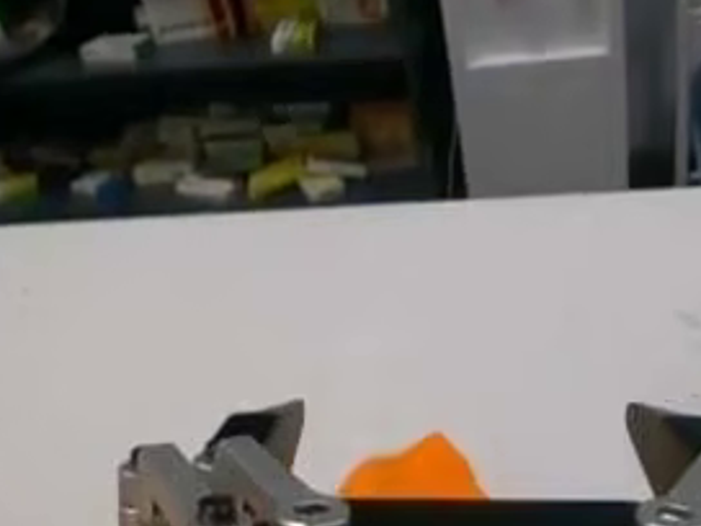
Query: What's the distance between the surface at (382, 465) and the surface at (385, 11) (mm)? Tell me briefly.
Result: Straight line: 1445 mm.
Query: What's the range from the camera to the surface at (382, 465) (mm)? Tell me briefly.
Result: Around 320 mm.
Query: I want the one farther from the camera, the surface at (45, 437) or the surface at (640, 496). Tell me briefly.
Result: Farther: the surface at (45, 437)
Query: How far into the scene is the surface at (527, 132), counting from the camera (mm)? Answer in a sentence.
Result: It's about 1478 mm away.
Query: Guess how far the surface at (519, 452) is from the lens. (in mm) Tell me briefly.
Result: About 321 mm.
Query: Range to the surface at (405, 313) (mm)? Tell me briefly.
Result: Roughly 403 mm.
